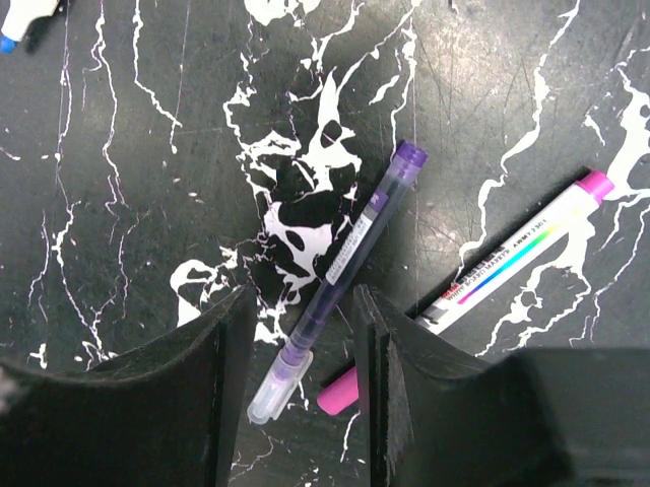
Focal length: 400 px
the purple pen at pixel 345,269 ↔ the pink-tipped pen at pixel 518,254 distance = 6.1 cm
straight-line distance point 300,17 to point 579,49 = 8.6 cm
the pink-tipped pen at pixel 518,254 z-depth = 13.8 cm
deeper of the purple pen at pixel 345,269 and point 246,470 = point 246,470
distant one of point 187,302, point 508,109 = point 187,302
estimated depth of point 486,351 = 16.8 cm
